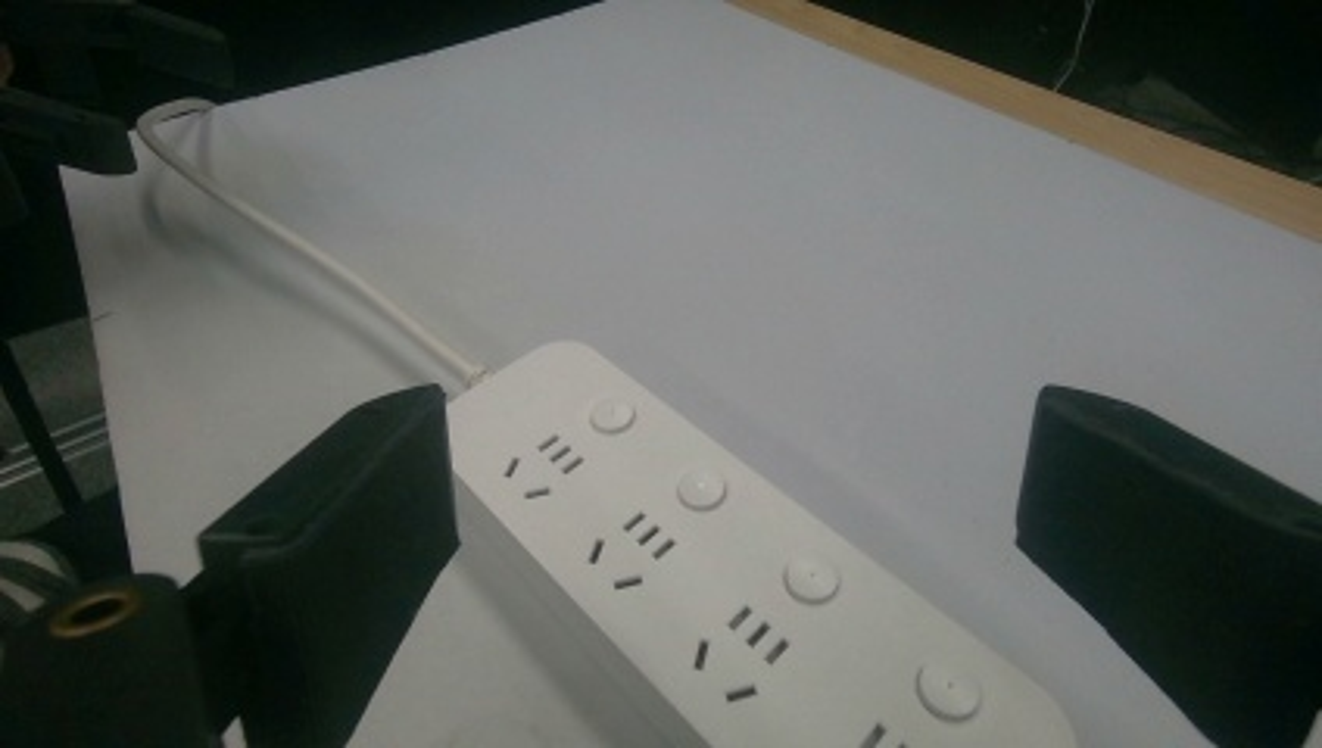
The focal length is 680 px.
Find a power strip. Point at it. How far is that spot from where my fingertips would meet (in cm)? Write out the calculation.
Where the fingertips would meet: pixel (713, 425), depth ≈ 11.2 cm
Power strip: pixel (734, 575), depth ≈ 18.8 cm
Ahead = object depth − fingertip depth = 18.8 − 11.2 = 7.6 cm
Right of the fingertips ≈ 1.2 cm
Down from the fingertips ≈ 4.7 cm
Straight-line distance = √(ahead² + right² + down²) = √(7.6² + 1.2² + 4.7²) = 9.0 cm
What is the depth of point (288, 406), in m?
0.28
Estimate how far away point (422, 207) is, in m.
0.38
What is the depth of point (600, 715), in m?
0.19
